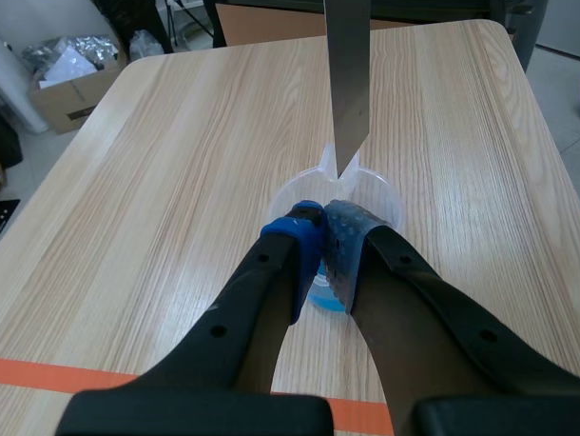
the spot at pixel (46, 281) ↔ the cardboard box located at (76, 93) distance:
187 centimeters
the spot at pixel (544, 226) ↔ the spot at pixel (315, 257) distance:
29 centimeters
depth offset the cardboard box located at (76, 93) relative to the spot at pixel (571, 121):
58 centimeters
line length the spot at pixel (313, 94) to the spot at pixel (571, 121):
127 centimeters
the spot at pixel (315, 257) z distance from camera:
12 centimeters
